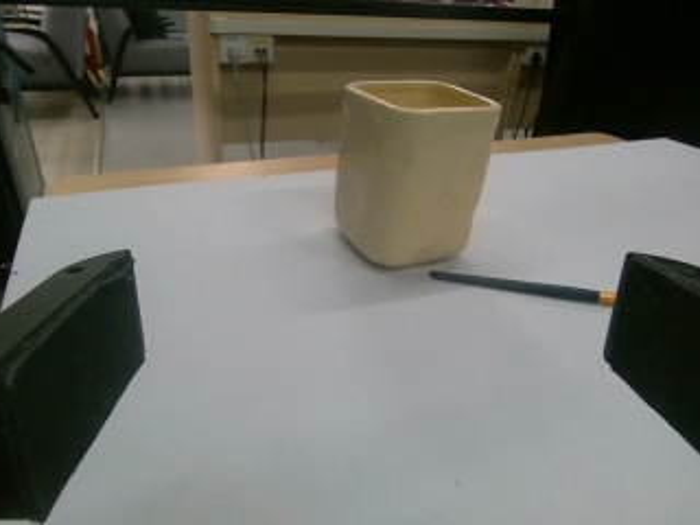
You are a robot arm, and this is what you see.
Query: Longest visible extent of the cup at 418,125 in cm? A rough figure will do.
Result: 14 centimeters
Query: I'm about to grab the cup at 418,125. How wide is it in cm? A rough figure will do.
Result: 10 centimeters
